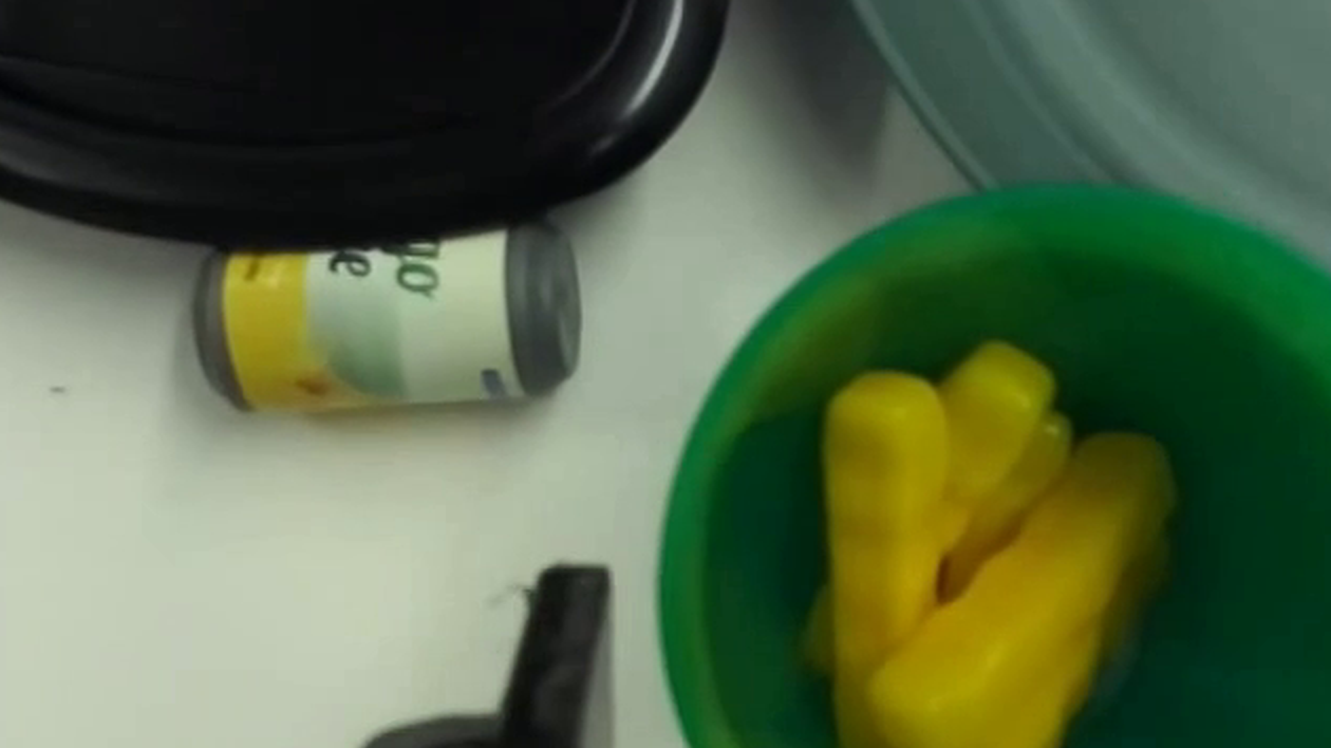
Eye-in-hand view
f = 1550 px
Ignore everything else; how wide is the small can?
A. 13 mm
B. 7 mm
C. 46 mm
D. 24 mm
Answer: D
What is the longest measurement of the small can?
A. 320 mm
B. 179 mm
C. 56 mm
D. 100 mm
Answer: C
Along the viewing direction, how far away is the small can?
A. 319 mm
B. 225 mm
Answer: B
